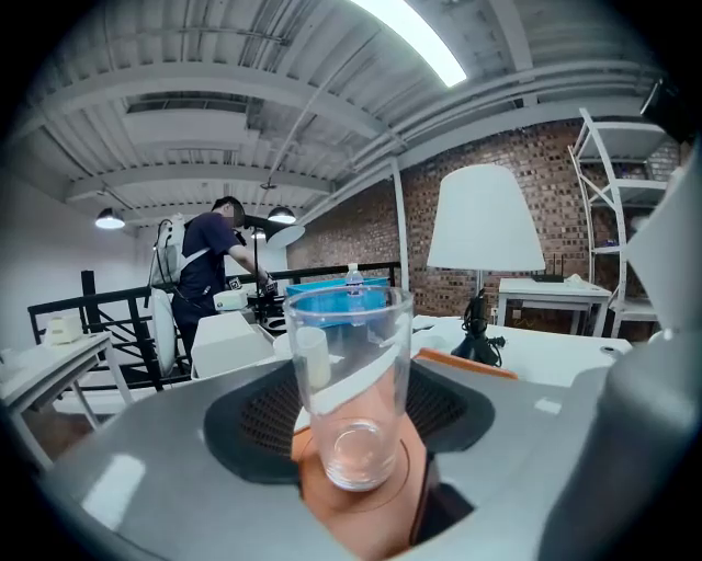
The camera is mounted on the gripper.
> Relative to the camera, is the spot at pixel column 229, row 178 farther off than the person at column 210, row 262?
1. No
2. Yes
2.
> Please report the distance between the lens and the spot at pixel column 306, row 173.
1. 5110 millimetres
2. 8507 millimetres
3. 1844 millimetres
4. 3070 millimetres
4.
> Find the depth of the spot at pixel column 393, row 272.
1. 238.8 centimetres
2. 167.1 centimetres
1.
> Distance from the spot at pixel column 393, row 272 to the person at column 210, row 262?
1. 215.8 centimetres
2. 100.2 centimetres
1.
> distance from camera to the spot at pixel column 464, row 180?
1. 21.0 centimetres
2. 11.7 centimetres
1.
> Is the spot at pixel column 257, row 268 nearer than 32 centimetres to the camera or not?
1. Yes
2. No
2.
